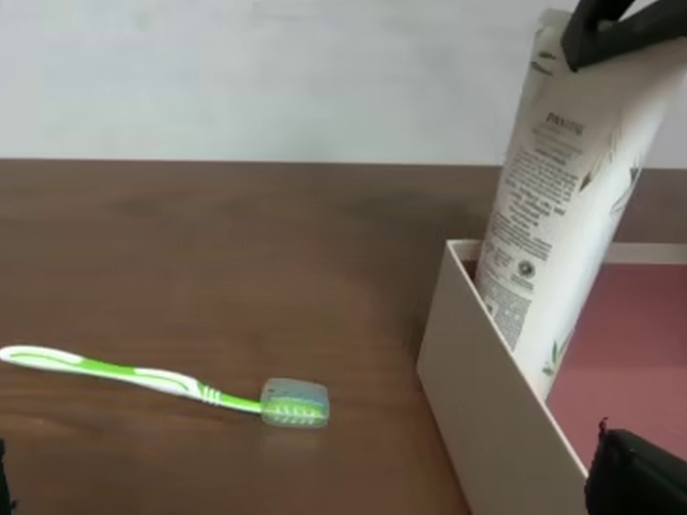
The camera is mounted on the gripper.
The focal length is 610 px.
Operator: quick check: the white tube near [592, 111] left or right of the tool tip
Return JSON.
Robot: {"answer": "right"}
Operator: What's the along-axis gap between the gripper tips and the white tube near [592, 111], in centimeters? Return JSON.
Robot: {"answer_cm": 16.2}
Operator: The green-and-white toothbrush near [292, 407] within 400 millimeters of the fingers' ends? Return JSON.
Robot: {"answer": true}
